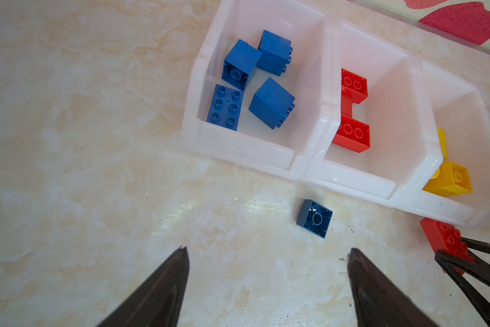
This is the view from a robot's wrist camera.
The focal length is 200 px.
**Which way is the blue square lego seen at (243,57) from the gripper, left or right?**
Left.

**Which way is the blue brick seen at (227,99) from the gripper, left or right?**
Left.

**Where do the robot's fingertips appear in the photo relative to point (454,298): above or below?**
Above.

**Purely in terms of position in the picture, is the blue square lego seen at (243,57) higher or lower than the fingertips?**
Higher.

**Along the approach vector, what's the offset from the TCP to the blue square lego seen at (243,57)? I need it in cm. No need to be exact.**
Roughly 19 cm.

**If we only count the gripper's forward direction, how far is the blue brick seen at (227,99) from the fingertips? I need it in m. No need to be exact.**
Roughly 0.16 m.

